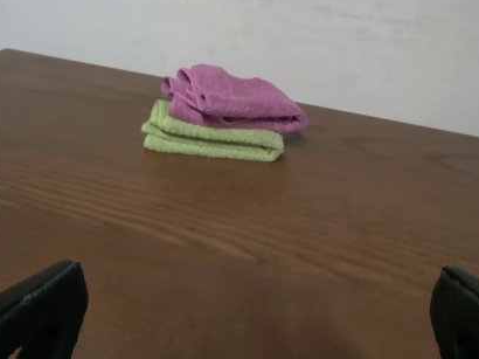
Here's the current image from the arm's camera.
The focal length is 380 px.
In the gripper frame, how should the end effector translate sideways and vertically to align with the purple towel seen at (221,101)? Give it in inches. 1.6 inches to the left, then 2.6 inches down
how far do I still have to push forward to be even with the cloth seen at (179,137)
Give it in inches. about 12.9 inches
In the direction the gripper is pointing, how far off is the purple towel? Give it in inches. about 13.0 inches
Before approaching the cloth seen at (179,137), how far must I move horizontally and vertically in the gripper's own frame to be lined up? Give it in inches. 3.5 inches to the left, then 4.3 inches down
